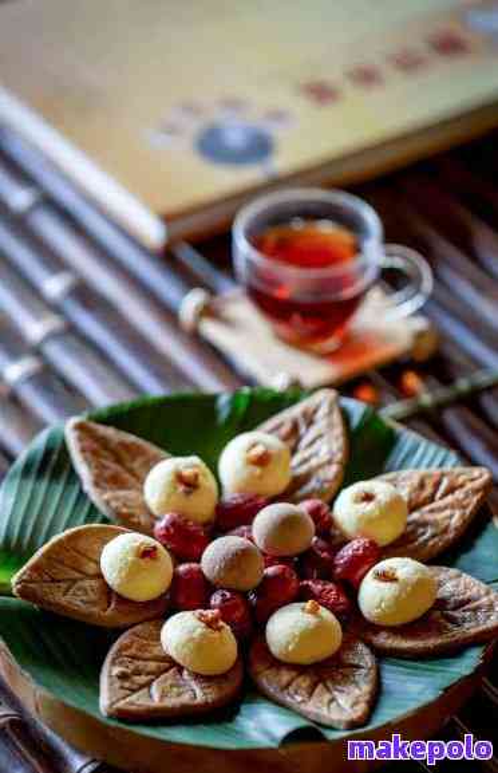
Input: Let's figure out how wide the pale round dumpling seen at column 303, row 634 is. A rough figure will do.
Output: I'd put it at 3 cm.
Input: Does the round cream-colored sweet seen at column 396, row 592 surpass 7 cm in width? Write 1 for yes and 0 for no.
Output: 0
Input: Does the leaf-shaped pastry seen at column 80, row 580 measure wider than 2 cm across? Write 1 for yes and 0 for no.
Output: 1
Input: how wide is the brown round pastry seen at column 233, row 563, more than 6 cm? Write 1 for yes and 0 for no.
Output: 0
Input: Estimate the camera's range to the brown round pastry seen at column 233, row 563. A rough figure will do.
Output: Depth: 76 cm.
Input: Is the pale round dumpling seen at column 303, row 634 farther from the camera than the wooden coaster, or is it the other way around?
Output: the wooden coaster
